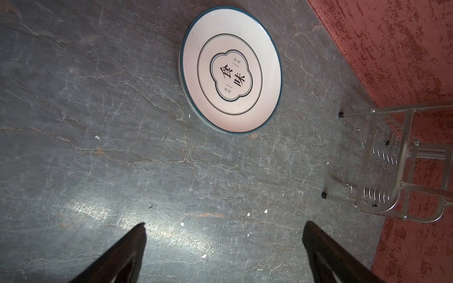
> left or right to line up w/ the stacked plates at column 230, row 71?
Right
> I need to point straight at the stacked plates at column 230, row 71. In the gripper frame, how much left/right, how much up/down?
1.0 centimeters to the right, then 6.2 centimeters up
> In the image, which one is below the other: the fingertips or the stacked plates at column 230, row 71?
The fingertips
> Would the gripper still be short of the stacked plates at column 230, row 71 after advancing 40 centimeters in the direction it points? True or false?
False
